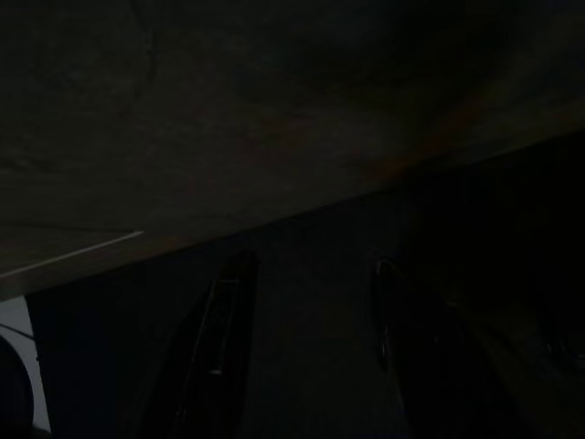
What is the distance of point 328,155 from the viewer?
25.8 centimetres

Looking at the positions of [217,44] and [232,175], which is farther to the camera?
[232,175]

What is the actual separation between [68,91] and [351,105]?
0.112m

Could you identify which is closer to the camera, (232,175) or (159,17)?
(159,17)

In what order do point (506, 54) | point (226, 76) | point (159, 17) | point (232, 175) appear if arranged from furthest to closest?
point (232, 175)
point (506, 54)
point (226, 76)
point (159, 17)

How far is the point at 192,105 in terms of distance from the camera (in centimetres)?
13.1

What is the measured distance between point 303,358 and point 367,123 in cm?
52.1

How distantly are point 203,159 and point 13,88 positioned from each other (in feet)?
0.336

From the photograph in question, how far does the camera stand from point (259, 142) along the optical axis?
18.8 centimetres

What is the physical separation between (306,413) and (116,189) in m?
0.560

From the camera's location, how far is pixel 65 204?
209 millimetres

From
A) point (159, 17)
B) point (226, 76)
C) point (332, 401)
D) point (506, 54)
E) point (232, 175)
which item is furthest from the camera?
point (332, 401)

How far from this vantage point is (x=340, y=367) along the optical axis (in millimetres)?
626

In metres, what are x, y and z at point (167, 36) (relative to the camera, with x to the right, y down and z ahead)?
(-0.031, -0.043, 0.090)

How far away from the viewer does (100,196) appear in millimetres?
209

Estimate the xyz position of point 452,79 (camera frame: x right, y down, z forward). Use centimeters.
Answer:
(7.2, -6.3, 17.1)

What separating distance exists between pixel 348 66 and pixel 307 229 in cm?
51.9

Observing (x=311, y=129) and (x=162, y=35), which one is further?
(x=311, y=129)

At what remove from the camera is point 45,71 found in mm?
90

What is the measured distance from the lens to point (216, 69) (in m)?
0.111

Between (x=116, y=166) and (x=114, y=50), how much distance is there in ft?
0.300

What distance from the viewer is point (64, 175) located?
16.4 centimetres

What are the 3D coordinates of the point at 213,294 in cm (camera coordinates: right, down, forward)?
(-1.8, 1.7, 8.2)
